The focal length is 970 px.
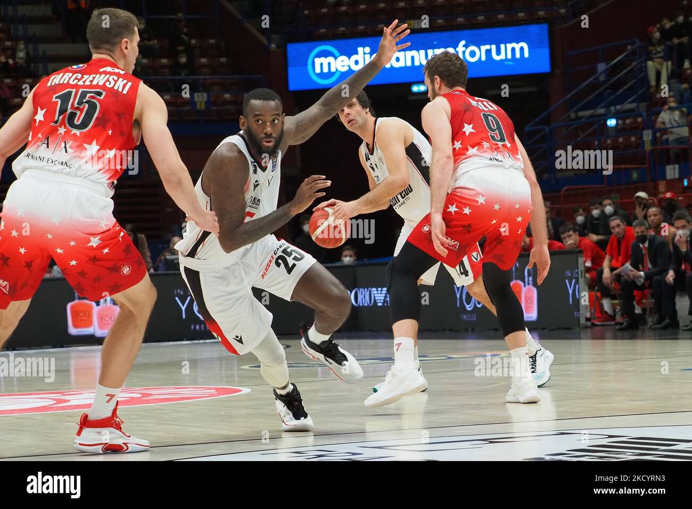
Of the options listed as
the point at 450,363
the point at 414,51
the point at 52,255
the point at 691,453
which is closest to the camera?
the point at 691,453

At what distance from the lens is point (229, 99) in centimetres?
2094

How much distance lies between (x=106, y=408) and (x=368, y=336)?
9.72m

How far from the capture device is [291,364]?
31.7 ft

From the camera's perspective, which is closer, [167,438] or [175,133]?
[167,438]

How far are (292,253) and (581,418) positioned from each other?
1.75 m

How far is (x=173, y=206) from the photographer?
21.6m

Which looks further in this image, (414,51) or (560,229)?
(414,51)

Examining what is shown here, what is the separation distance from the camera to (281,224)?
470 cm

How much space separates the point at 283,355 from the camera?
515 cm

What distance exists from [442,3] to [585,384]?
16.2 m

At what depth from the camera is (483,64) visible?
781 inches

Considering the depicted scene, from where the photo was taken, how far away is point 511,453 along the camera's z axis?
380 centimetres

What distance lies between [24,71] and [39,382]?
1329 cm

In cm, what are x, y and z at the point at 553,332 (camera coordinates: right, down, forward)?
(272, 102, 1272)

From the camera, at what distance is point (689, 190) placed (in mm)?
15711

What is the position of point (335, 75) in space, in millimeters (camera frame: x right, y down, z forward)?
(-218, -3757, 20406)

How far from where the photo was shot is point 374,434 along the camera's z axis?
4711 mm

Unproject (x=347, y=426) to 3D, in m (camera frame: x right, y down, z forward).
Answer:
(0.01, 0.90, 5.07)

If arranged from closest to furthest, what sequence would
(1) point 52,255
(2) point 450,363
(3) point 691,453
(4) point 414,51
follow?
(3) point 691,453 → (1) point 52,255 → (2) point 450,363 → (4) point 414,51

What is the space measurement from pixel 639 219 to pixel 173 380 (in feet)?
24.1

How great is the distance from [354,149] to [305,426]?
60.9 ft
